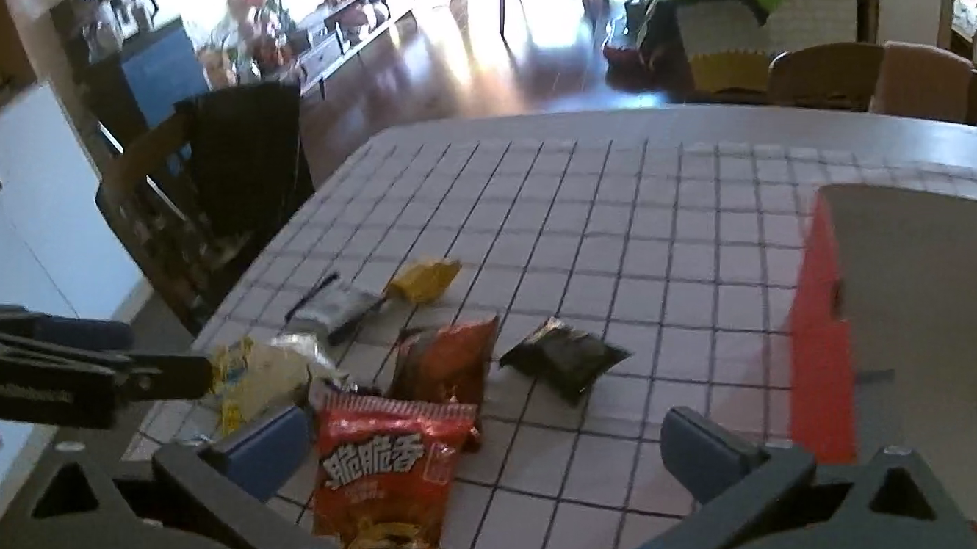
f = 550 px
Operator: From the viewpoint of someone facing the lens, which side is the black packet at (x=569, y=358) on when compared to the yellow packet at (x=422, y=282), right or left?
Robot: left
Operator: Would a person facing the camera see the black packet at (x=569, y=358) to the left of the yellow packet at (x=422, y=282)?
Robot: yes
